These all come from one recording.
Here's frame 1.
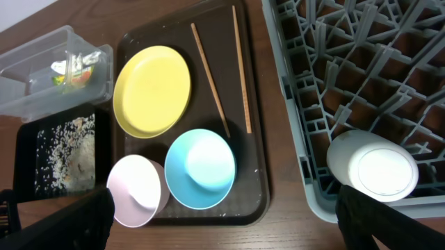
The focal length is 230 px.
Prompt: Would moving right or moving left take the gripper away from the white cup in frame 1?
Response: left

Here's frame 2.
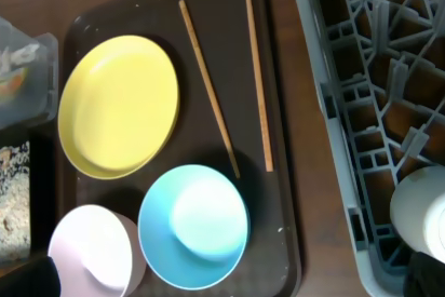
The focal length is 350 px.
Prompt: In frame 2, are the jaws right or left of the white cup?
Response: right

